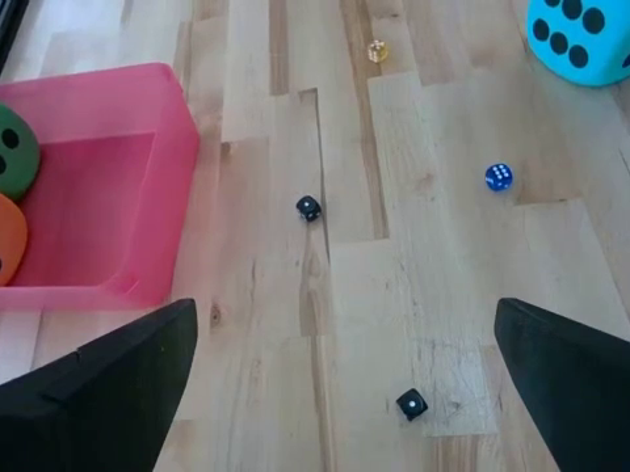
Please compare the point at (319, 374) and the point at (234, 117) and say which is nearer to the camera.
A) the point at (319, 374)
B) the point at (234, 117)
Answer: A
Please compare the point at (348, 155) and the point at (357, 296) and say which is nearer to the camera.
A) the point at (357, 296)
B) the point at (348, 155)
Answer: A
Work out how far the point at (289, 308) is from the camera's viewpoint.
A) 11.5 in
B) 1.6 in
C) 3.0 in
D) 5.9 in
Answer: A
